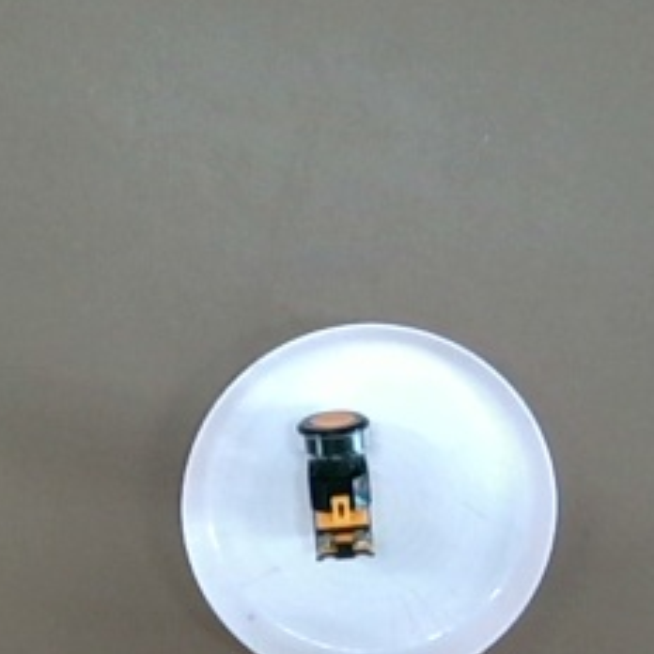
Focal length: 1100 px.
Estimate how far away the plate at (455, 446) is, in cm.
55.3
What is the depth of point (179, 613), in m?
0.57
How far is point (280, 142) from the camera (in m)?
0.53
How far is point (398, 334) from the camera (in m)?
0.53
